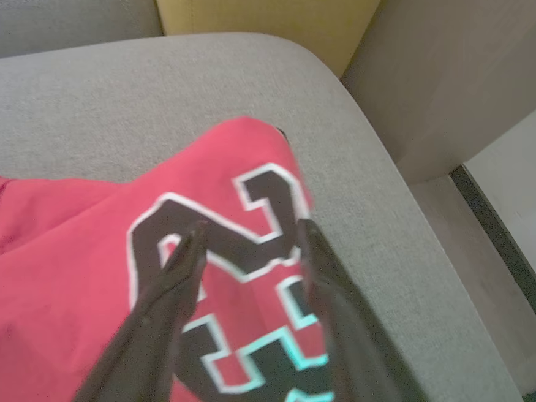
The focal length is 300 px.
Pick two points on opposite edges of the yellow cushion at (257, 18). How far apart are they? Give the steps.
Actual size ≈ 29.0 cm
Edge pixels: (161, 18), (370, 18)
Size in pixels = 370 - 161 = 209 px
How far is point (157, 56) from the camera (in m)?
0.28
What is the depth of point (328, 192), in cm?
22.3
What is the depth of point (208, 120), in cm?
24.0
